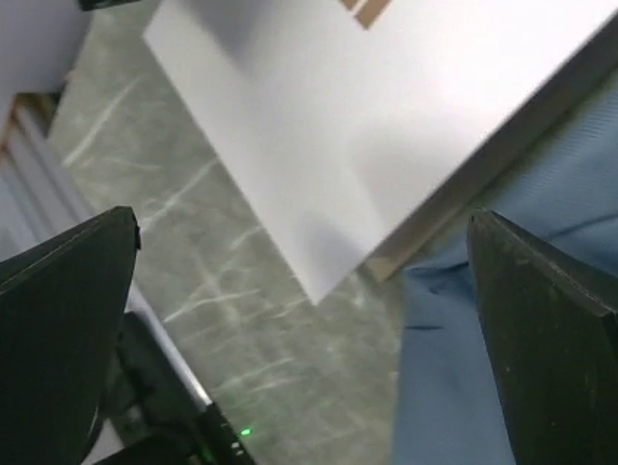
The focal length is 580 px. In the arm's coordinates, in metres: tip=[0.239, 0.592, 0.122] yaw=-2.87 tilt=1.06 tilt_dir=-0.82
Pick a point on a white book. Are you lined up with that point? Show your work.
White book: pixel (357, 55)
Spot straight below the gripper: (409, 206)
Error right in the picture ≈ -0.019 m
Error up in the picture ≈ 0.050 m
Picture right, in the arm's axes = (cos(yaw), sin(yaw)) = (cos(-2.87), sin(-2.87)) = (-0.963, -0.268)
Picture up, in the arm's axes = (-sin(yaw), cos(yaw)) = (0.268, -0.963)
Move = error right × picture right + error up × picture up = -0.019 × (-0.963, -0.268) + 0.050 × (0.268, -0.963) = (0.032, -0.043) m
New position = tip + move = (0.239, 0.592) + (0.032, -0.043) = (0.271, 0.549) m
Distance to move = √(0.032² + (-0.043)²) = 0.054 m
Lined up (within 0.02 m)? 0.054 ≥ 0.02, so no
